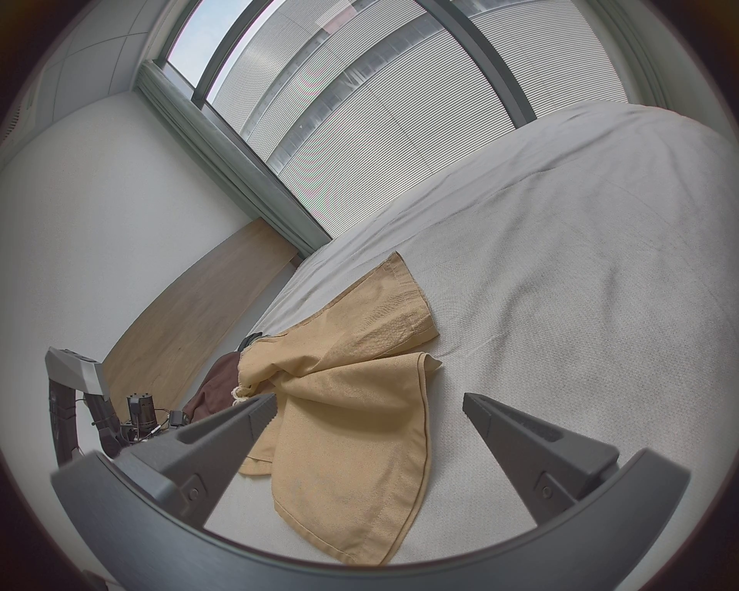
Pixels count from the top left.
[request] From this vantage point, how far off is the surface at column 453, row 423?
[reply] Approx. 12.7 centimetres.
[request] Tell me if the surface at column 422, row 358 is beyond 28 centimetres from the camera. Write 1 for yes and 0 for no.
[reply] 0
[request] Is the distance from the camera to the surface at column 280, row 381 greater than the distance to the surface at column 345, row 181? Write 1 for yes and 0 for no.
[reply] 0
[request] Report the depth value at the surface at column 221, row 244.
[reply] Approx. 101.5 centimetres.
